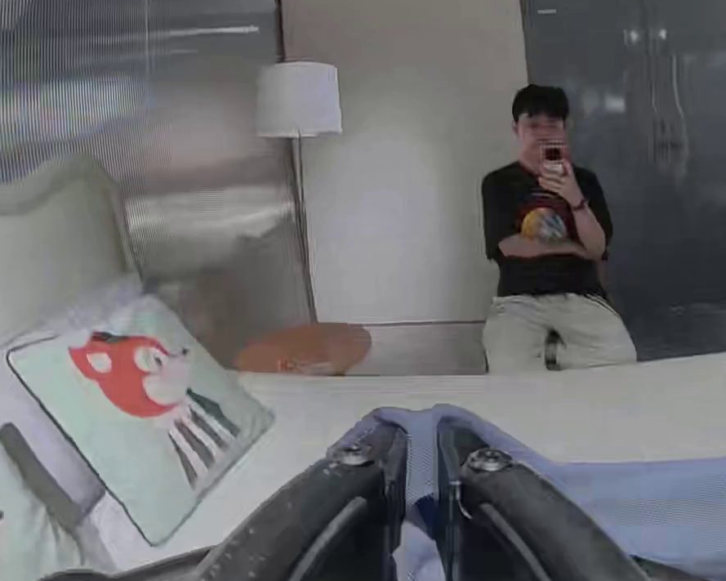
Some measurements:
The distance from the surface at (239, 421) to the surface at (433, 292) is 1.88 m.
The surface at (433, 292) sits 2.66 m from the camera.
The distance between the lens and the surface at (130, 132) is 1.36 m.
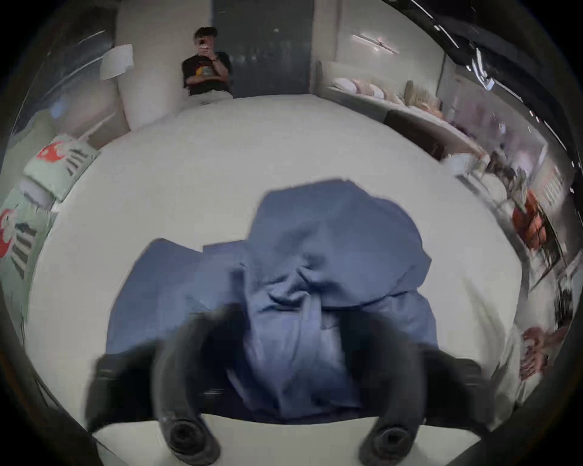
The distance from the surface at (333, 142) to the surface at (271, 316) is 0.41 m.
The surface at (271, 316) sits 0.13 m from the camera.
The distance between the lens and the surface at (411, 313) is 0.13 m.
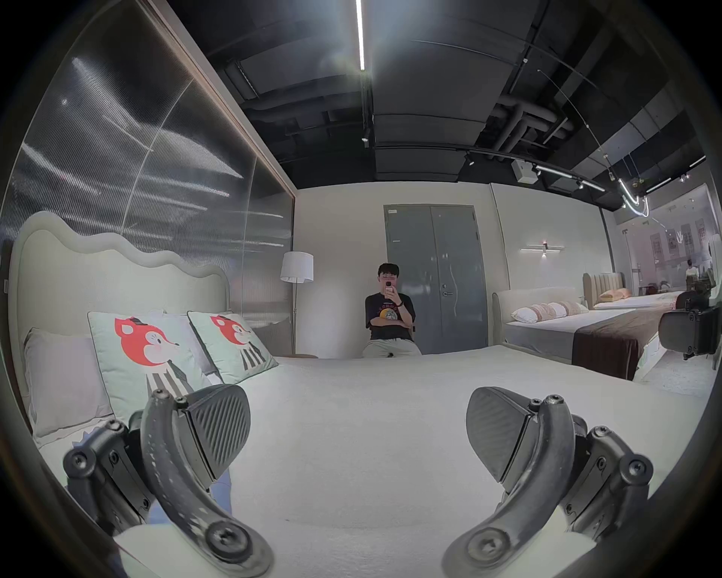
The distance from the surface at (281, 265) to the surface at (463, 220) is 2.70 m.
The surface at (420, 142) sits 2.19 m from the camera.
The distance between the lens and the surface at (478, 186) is 2.95 m.
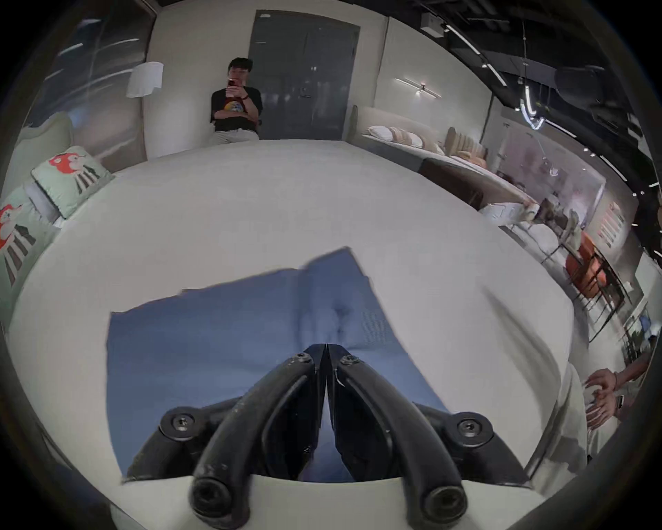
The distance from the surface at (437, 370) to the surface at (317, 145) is 1.06 m.
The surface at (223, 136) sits 1.07 m from the camera.
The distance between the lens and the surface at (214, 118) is 1.07 m.
